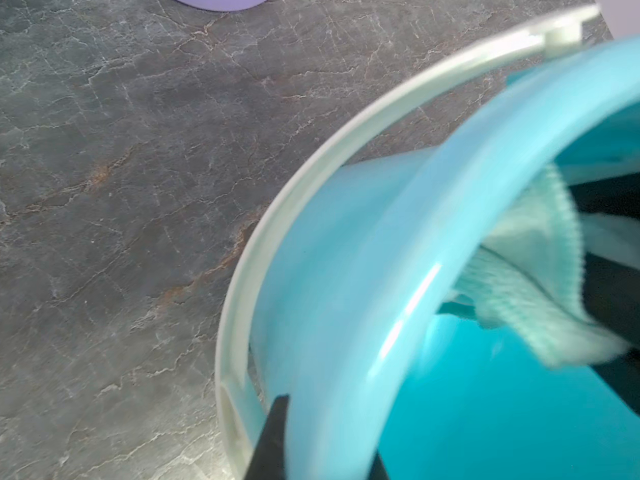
(1) Would you say the spot at pixel x=169, y=309 or the spot at pixel x=312, y=70 is farther from the camera?
Solution: the spot at pixel x=312, y=70
